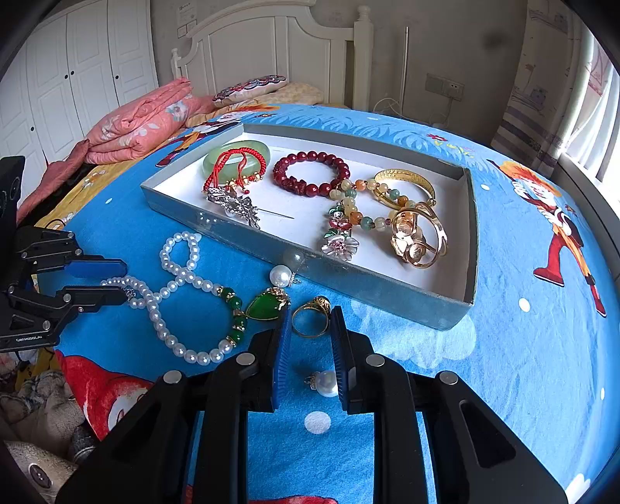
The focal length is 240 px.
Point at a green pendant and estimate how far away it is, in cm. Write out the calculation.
Pixel: (266, 307)
Opposite edges: (254, 319), (283, 290)
Span in the image = sqrt((283 - 254)^2 + (319 - 290)^2) = 41 px
Physical span ≈ 2.4 cm
Distance = focal length * physical span / span in the image = 240 * 2.4 / 41 = 14.0 cm
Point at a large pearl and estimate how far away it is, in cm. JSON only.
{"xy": [326, 385], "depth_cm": 9.8}
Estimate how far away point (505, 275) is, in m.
0.144
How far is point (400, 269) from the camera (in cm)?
15.1
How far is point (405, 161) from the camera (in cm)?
22.4
